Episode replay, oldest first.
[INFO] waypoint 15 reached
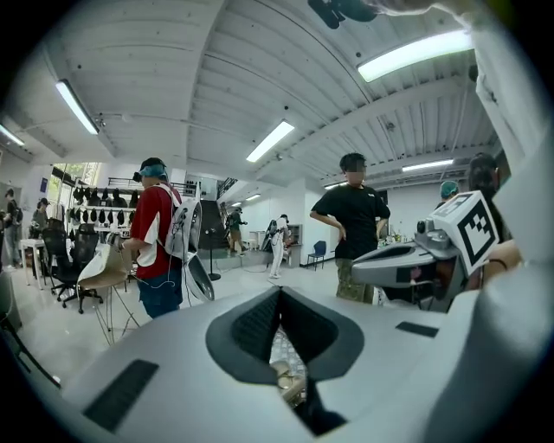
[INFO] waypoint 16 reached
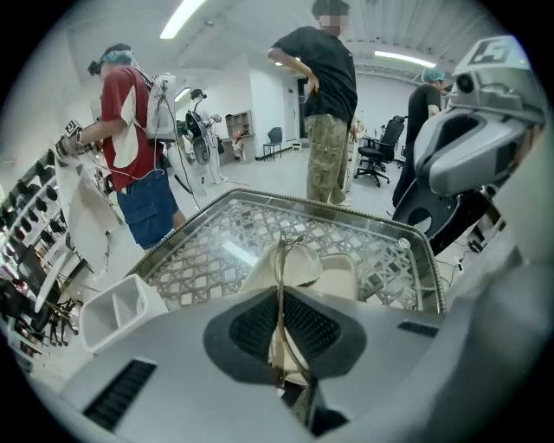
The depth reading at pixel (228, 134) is 2.98 m.
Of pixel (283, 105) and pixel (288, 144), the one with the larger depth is pixel (288, 144).
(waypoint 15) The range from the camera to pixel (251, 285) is 2.40 m.
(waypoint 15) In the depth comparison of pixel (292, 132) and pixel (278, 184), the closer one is pixel (292, 132).
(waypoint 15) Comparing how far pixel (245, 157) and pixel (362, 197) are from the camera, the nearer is pixel (362, 197).
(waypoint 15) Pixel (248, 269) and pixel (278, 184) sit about 2.73 m from each other.
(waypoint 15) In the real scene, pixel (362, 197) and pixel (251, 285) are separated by 2.39 m, point to point.
